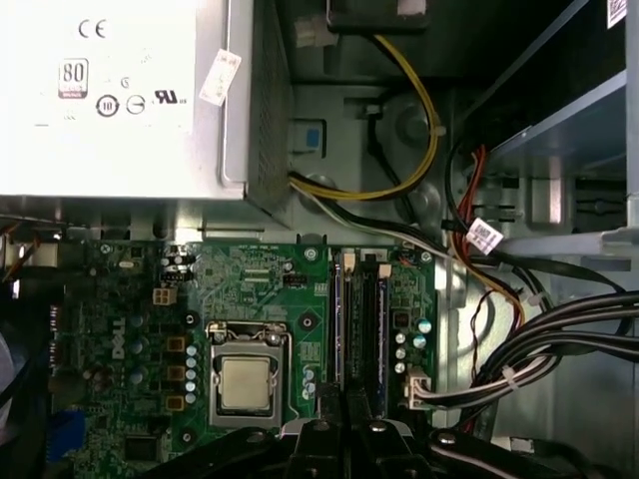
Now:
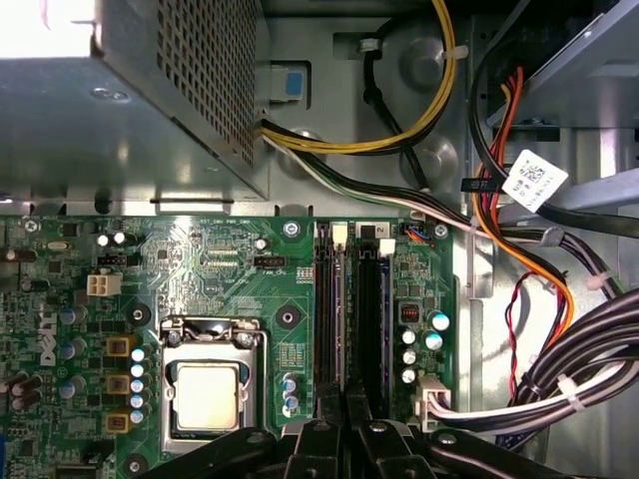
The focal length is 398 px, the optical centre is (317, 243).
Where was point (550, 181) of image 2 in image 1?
[494, 237]
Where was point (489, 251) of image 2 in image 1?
[463, 272]
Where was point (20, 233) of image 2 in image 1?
[96, 253]
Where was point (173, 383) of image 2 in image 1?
[218, 372]
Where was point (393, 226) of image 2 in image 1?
[390, 252]
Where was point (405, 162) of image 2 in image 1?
[400, 202]
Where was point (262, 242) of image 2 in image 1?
[289, 265]
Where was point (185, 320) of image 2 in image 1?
[227, 324]
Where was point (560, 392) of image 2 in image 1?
[503, 377]
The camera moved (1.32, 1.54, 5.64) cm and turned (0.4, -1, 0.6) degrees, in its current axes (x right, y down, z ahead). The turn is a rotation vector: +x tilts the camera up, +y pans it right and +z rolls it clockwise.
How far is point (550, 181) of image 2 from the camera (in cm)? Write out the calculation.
Match in image 1: (494, 237)
Lens distortion: small
With the camera's turn undone = (494, 237) rotated by (-0.4, 1, -0.6) degrees = (502, 238)
Disparity in y = 238 - 181 = 57 px
Pixels from centre = 238 - 243 = -5 px
Depth = (focal length * move down - pixels from centre * move ahead) / disparity = (398 * 1.54 - (-5) * 5.64) / 57 = (612.92 - (-28.2)) / 57 = 641.12 / 57 = 11.2 cm
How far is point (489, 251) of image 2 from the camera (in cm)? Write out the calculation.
Match in image 1: (463, 272)
Lens distortion: small
With the camera's turn undone = (463, 272) rotated by (-0.4, 1, -0.6) degrees = (471, 273)
Disparity in y = 273 - 251 = 22 px
Pixels from centre = 273 - 243 = 30 px
Depth = (focal length * move down - pixels from centre * move ahead) / disparity = (398 * 1.54 - 30 * 5.64) / 22 = (612.92 - 169.2) / 22 = 443.72 / 22 = 20.2 cm
